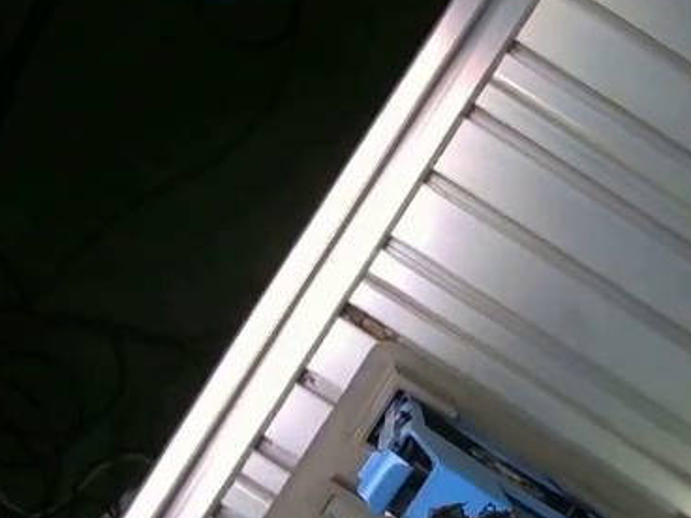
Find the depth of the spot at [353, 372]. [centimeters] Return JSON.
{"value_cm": 37.0}
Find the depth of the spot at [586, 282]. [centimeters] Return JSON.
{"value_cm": 36.7}
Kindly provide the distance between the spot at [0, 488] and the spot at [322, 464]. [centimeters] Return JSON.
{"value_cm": 105.4}
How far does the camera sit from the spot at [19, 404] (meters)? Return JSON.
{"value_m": 1.230}
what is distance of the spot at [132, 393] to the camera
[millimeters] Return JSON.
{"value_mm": 1212}
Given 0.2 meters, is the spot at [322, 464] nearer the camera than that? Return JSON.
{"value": false}
